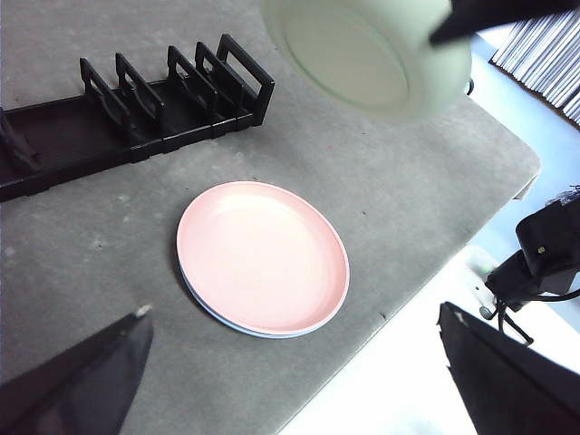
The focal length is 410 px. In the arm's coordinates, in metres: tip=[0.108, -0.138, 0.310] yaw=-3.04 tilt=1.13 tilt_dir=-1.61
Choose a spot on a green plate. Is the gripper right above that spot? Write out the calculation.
Green plate: at (366, 55)
Going straight down, the gripper lands: below the picture
Offset right in the picture ~ 0.069 m
Offset up in the picture ~ 0.268 m
Picture right, in the arm's axes = (cos(yaw), sin(yaw)) = (cos(-3.04), sin(-3.04)) = (-0.995, -0.101)
Picture up, in the arm's axes = (-sin(yaw), cos(yaw)) = (0.101, -0.995)
Move = offset right * picture right + offset up * picture up = 0.069 * (-0.995, -0.101) + 0.268 * (0.101, -0.995) = (-0.042, -0.274) m
Target = tip + move = (0.108, -0.138) + (-0.042, -0.274) = (0.066, -0.412) m
Length of the move = sqrt((-0.042)**2 + (-0.274)**2) = 0.277 m
Lined up (within 0.02 m)? 0.277 >= 0.02, so no
